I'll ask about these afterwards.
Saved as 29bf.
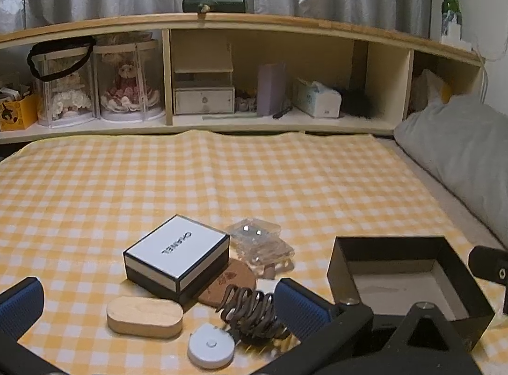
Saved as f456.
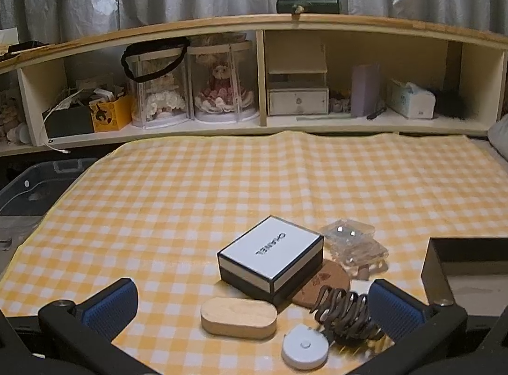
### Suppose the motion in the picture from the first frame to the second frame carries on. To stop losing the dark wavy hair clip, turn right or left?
right

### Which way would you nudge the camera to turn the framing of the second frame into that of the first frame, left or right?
right

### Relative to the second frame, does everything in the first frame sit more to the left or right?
left

